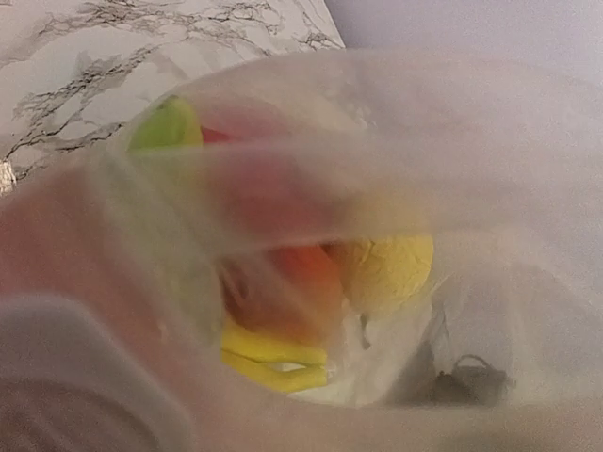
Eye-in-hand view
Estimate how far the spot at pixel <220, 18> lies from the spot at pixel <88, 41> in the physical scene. 154 mm
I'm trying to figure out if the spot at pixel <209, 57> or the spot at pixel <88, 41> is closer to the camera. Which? the spot at pixel <88, 41>
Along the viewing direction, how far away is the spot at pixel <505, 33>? 359 mm
